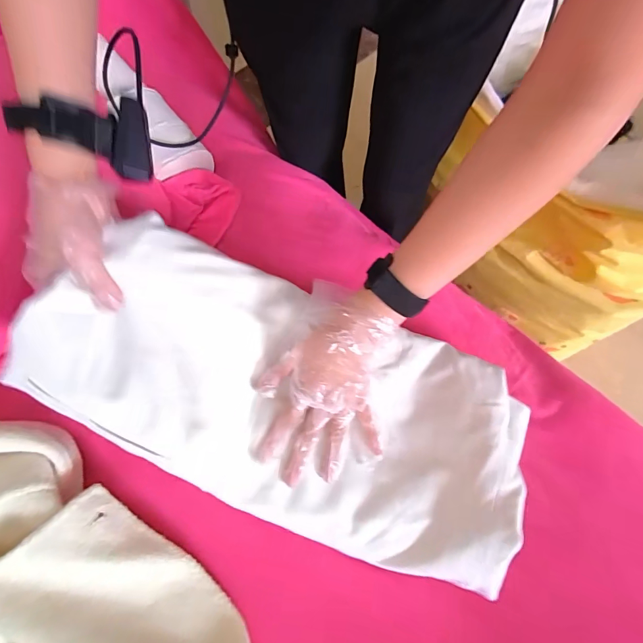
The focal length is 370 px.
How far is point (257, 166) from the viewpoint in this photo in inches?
22.92

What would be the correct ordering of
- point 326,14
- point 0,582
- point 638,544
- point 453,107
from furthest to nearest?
point 453,107
point 326,14
point 638,544
point 0,582

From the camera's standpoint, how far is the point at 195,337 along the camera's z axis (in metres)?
0.342

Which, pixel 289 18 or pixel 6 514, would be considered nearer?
pixel 6 514

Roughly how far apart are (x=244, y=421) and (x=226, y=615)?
18.2 centimetres

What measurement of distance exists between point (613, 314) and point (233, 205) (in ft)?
2.032

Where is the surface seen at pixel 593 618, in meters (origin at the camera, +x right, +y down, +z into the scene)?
(0.241, 0.264, 0.328)

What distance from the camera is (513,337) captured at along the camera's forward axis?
489 mm

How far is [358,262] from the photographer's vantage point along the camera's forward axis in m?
0.476

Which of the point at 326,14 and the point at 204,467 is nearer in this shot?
the point at 204,467

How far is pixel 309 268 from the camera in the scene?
0.480 meters

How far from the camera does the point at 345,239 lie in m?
0.504

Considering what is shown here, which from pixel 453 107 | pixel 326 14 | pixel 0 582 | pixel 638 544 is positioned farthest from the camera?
pixel 453 107

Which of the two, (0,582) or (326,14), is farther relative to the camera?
(326,14)

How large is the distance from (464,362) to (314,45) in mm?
413

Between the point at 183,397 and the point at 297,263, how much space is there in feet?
0.766

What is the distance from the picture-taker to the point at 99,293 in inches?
12.79

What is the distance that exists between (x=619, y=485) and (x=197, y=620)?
439mm

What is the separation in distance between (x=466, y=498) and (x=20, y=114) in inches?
19.07

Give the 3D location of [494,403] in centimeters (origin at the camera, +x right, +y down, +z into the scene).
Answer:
(17.3, 8.2, 37.1)

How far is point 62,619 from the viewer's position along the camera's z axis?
1.032 feet

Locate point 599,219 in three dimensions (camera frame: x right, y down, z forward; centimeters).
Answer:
(35.2, -13.0, 46.9)

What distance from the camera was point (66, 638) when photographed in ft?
1.027
